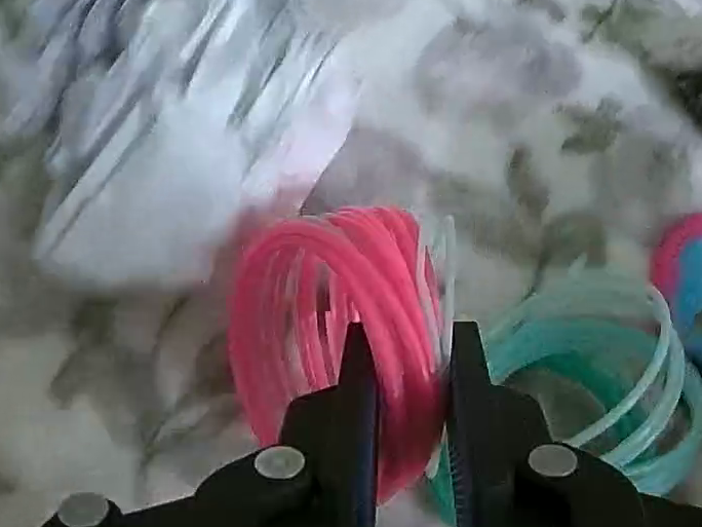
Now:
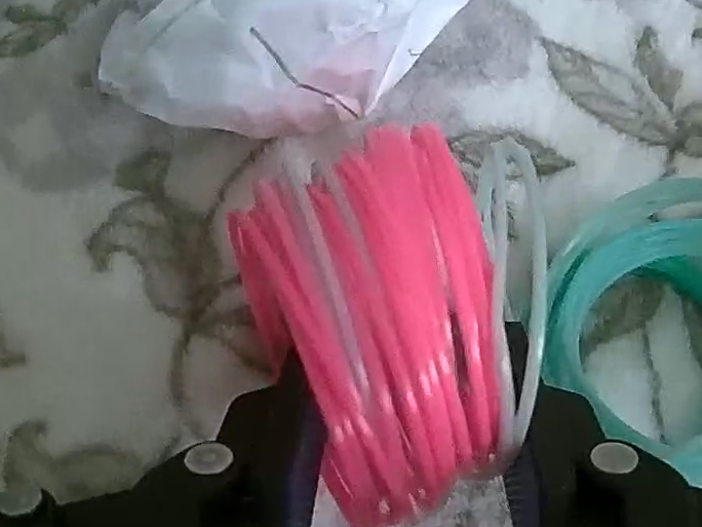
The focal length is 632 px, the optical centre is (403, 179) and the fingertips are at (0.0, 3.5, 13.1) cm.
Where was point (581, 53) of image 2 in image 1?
[457, 182]
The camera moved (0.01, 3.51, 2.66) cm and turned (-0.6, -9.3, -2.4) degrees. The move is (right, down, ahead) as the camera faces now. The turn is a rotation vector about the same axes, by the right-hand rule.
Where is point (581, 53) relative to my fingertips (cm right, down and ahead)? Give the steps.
In image 1: (457, 182)
Lens distortion: small
Without the rotation = (457, 182) rotated by (0.6, 9.3, 2.4) degrees = (563, 180)
Parallax in y = 180 - 53 = 127 px
Pixels from centre = 180 - 179 = 1 px
Depth = (focal length * move down - pixels from centre * move ahead) / parallax = (632 * 3.51 - 1 * 2.66) / 127 = (2218.32 - 2.66) / 127 = 2215.66 / 127 = 17.4 cm
Right of the camera ≈ 5.1 cm
Down from the camera ≈ -3.6 cm
From the fingertips = (right, down, depth) - fingertips = (5.1, -3.6, 17.4) - (0.0, 3.5, 13.1) = (5.1, -7.1, 4.3) cm
Is that point where the fingertips would close? no
